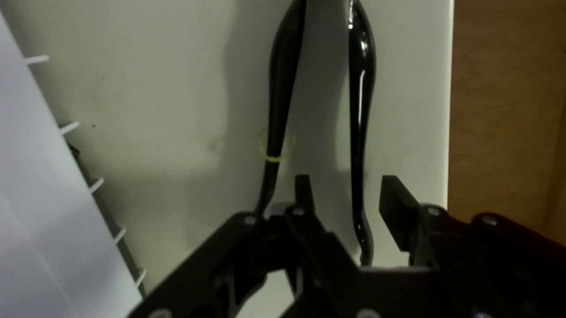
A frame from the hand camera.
How much distance separates the camera from the surface at (x=4, y=270)?
~121 millimeters
How far off is the surface at (x=157, y=112) from whoever took this picture?
~185 millimeters
How much larger is the depth of the surface at (x=116, y=233) than that of the surface at (x=100, y=256)?
~41 millimeters
between the surface at (x=254, y=67) and the surface at (x=524, y=191) which is further from camera
the surface at (x=524, y=191)
What distance is the surface at (x=392, y=192) from the camera at?
~151 millimeters
